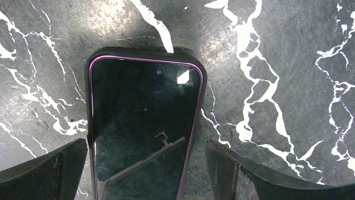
The black phone case seen at (143, 53) lies ahead of the gripper tips, along the gripper axis, by 3 cm.
